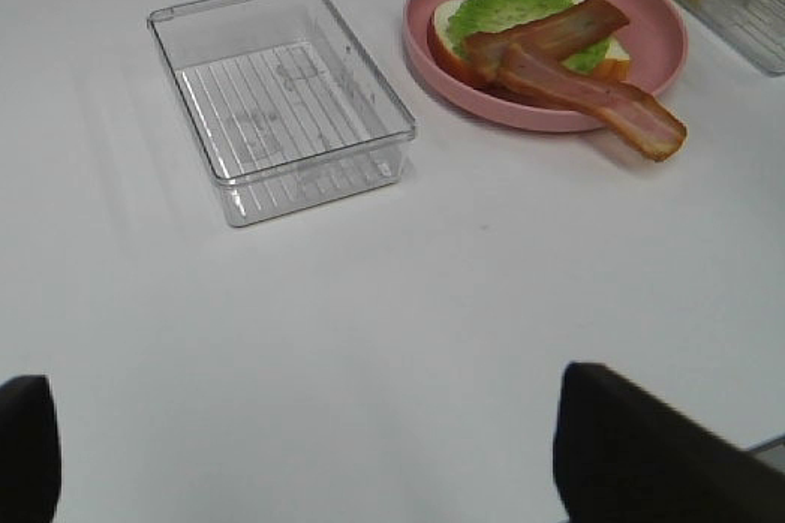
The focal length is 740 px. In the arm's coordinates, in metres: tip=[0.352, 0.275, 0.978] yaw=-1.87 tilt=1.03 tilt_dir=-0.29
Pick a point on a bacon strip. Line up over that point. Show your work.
Bacon strip: pixel (531, 72)
Where the gripper would land: below the image
Gap right in the image ≈ 0.162 m
Gap up in the image ≈ 0.353 m
Image right, in the arm's axes = (cos(yaw), sin(yaw)) = (cos(-1.87), sin(-1.87)) = (-0.295, -0.956)
Image up, in the arm's axes = (-sin(yaw), cos(yaw)) = (0.956, -0.295)
Move = gap right × image right + gap up × image up = 0.162 × (-0.295, -0.956) + 0.353 × (0.956, -0.295) = (0.290, -0.259) m
Target = tip + move = (0.352, 0.275) + (0.290, -0.259) = (0.642, 0.016) m
Distance to move = √(0.290² + (-0.259)²) = 0.389 m
Lined up before the move (within 0.02 m)? 0.389 ≥ 0.02, so no
